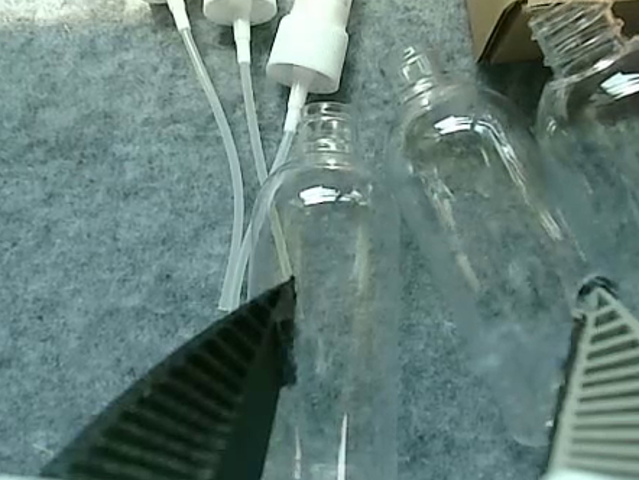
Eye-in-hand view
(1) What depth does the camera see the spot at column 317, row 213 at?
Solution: 20cm
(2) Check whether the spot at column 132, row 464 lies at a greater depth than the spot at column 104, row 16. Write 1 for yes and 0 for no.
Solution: 0
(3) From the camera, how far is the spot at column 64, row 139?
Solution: 21cm
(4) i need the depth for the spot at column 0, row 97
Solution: 21cm
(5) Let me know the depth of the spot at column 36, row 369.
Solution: 21cm
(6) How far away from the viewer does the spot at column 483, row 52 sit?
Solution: 20cm
